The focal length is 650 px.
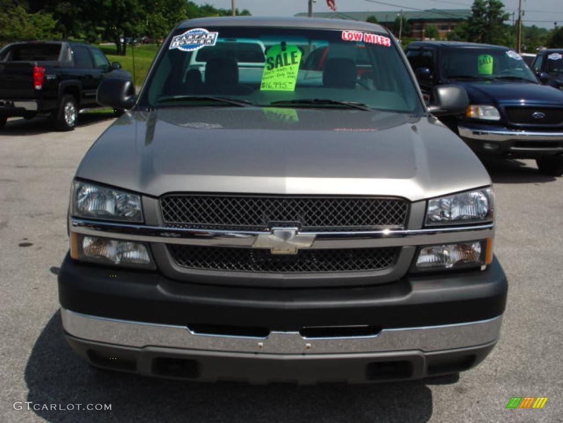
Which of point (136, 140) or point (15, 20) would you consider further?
point (15, 20)

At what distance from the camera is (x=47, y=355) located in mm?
3576

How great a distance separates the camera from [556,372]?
351 cm

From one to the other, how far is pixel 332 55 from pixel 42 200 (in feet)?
14.8

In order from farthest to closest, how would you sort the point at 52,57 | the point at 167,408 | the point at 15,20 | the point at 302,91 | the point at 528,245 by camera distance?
the point at 15,20 → the point at 52,57 → the point at 528,245 → the point at 302,91 → the point at 167,408

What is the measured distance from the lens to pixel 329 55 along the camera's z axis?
4.15m

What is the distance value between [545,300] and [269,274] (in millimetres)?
2786

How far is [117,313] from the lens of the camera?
2.56 m

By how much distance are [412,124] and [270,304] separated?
1485 millimetres

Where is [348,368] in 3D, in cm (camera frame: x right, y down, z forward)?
(26, 62, 256)

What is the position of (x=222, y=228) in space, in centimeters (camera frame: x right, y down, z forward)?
(-24, 7, 258)

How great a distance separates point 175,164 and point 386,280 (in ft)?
3.27

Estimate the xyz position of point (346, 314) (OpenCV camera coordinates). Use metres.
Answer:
(0.25, 0.40, 2.53)

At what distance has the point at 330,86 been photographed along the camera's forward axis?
3.97m

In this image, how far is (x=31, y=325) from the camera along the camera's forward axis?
398 cm

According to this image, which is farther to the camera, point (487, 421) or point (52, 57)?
point (52, 57)

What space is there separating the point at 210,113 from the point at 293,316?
1.47 metres

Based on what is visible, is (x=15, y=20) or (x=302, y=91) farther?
(x=15, y=20)

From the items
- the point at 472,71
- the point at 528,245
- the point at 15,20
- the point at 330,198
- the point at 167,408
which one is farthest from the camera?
the point at 15,20

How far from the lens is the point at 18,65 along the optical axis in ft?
40.7

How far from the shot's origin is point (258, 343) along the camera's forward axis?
99.3 inches

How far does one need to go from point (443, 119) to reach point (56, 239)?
6433mm

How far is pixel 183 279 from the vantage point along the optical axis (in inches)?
103
